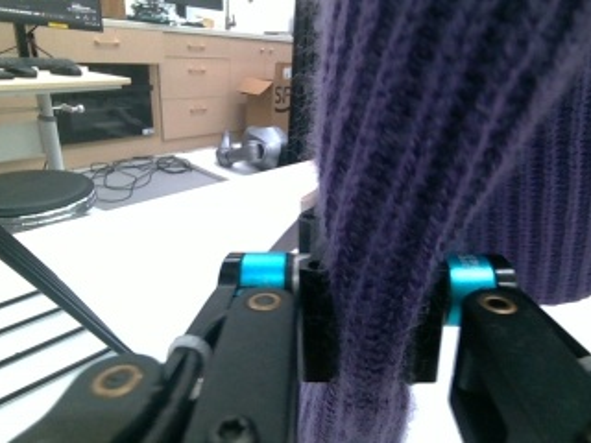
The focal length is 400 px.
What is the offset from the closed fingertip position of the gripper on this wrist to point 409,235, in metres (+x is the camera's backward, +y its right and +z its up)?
(0.040, 0.005, 0.005)

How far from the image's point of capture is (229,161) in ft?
8.75

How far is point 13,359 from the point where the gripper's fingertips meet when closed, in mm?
242

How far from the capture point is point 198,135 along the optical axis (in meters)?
3.12

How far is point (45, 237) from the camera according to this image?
16.63 inches

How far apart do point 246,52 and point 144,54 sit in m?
0.86

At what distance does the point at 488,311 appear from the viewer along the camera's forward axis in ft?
0.23

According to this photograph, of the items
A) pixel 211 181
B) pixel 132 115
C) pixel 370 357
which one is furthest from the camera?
pixel 132 115

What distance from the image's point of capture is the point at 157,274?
1.126 feet

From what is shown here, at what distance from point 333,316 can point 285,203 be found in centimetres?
41.8

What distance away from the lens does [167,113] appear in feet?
9.43

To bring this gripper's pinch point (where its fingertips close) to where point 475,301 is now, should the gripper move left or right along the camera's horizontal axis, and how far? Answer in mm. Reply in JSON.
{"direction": "right", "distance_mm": 17}

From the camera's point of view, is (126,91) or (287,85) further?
(287,85)

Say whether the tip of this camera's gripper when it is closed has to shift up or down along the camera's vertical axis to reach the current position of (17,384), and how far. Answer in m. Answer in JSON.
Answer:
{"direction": "down", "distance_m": 0.084}

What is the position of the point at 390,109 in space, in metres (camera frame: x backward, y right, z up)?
(-0.066, 0.016, 0.019)

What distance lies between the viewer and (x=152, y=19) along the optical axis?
2720mm

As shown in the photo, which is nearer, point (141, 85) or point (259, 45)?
point (141, 85)

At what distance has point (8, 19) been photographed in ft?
5.04

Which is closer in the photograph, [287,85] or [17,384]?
[17,384]

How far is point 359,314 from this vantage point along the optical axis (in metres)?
0.08

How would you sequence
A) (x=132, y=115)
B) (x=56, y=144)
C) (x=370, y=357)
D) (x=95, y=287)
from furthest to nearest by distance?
(x=132, y=115), (x=56, y=144), (x=95, y=287), (x=370, y=357)

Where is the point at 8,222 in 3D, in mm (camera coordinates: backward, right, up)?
(-975, -674, -2)

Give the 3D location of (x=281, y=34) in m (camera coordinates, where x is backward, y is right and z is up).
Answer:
(-3.564, -0.118, 1.666)

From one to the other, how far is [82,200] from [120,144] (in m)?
1.84

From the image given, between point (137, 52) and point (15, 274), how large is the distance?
8.536 ft

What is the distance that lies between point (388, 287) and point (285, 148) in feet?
8.24

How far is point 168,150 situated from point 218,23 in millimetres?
1223
